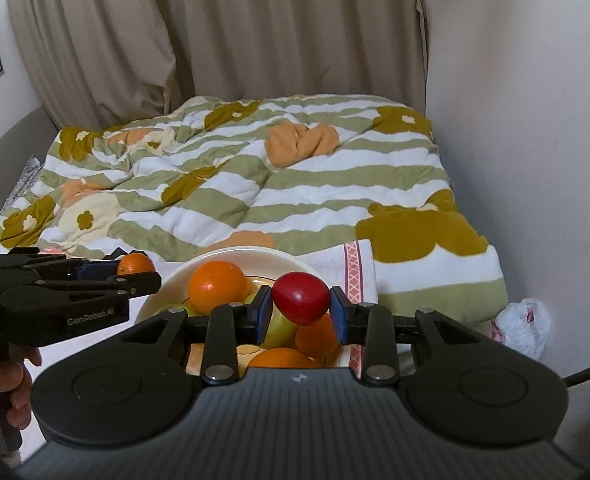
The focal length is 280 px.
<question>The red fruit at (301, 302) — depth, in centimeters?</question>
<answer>12.8</answer>
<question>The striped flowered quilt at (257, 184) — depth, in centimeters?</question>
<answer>69.4</answer>
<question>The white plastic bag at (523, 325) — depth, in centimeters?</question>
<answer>40.9</answer>
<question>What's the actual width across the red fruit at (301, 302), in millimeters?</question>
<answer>29</answer>
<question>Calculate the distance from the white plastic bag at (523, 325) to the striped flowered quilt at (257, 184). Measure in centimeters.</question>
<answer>72.0</answer>
